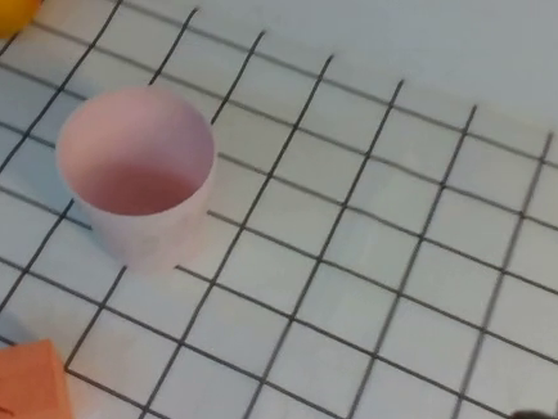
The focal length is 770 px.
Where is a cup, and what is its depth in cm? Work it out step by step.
Location: (135, 147)
Edge pixels: (100, 95), (195, 247)
Span in pixels = sqrt((195 - 100)**2 + (247 - 95)**2) = 179 px
Real span ~ 9.2 cm
Distance = focal length * real span / span in pixels = 770 * 9.2 / 179 = 39.6 cm
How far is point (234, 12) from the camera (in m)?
0.489
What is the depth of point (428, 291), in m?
0.429
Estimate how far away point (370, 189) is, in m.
0.456
